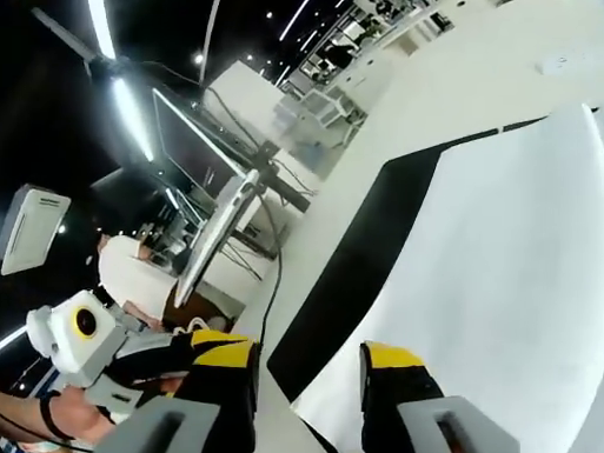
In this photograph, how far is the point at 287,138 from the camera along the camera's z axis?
4088mm

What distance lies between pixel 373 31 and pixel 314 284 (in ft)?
16.799

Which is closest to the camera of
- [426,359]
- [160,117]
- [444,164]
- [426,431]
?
[426,431]

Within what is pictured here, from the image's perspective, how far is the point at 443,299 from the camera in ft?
0.465

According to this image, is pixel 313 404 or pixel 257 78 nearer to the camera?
pixel 313 404

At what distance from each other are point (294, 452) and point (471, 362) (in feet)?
0.511

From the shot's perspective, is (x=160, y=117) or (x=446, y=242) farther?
(x=160, y=117)

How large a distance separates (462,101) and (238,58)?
16.693 feet

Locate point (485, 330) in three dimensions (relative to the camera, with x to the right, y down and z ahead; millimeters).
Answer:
(102, 56, 101)

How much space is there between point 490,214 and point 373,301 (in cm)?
12.0

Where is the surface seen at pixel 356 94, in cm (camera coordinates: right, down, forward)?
(59.7, -147.7, 245.4)

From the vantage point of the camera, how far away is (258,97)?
4.045 metres

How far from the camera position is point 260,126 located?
13.144 feet

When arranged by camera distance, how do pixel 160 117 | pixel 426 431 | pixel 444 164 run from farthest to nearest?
pixel 160 117 → pixel 444 164 → pixel 426 431

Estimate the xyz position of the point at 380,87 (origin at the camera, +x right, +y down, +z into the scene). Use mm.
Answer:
(789, -1414, 2147)

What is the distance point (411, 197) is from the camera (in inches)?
9.70

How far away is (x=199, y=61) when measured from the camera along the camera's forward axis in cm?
318.3

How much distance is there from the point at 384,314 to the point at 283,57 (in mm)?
5355

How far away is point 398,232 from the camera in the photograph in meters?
0.230

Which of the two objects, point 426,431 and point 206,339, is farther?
point 206,339

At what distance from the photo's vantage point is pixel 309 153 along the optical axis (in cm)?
395.0

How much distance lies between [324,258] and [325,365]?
0.152m

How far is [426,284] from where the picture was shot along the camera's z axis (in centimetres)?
16.3
